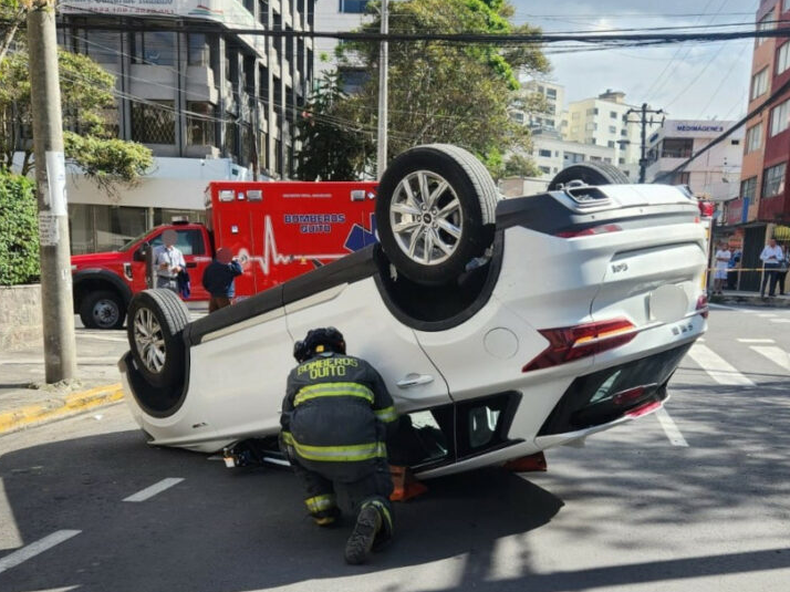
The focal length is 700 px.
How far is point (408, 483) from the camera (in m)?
4.352
